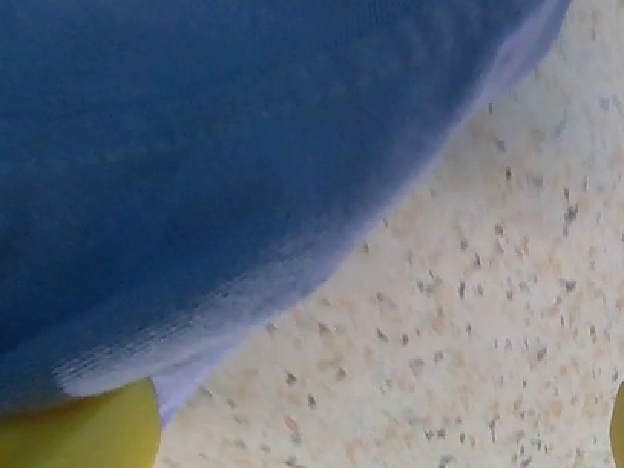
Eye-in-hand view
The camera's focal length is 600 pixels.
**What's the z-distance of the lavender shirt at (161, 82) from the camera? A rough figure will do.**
The depth is 0.10 m.

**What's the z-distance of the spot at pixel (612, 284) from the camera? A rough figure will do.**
The depth is 0.14 m.

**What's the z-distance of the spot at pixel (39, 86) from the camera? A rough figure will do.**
The depth is 0.10 m.

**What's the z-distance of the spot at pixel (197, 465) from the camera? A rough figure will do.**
The depth is 0.12 m.

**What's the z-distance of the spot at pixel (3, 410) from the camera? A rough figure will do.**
The depth is 0.08 m.

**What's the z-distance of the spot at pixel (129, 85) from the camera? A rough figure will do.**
The depth is 0.10 m.

